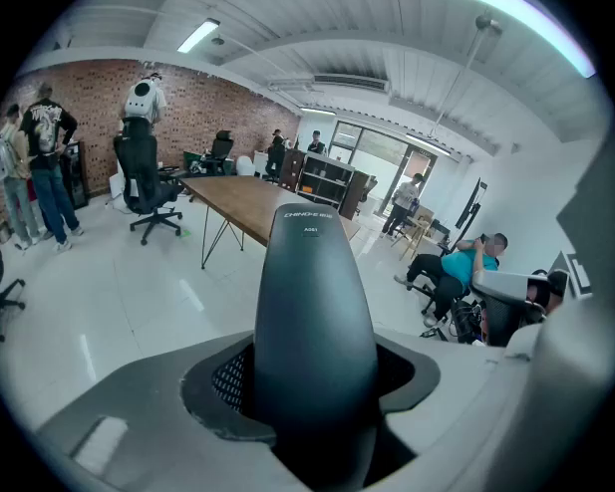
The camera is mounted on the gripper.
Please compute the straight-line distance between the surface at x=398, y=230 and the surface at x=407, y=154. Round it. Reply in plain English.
I'd say 2.4 metres.
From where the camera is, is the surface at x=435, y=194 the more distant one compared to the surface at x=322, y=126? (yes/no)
No
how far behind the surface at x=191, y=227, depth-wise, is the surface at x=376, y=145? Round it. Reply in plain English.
Roughly 2.3 metres.
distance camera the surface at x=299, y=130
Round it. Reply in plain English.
It's 4.5 metres away.
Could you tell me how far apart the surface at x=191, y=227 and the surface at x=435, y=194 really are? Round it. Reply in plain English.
My estimate is 5.2 metres.
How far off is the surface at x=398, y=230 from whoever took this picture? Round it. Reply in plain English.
About 3.0 metres.
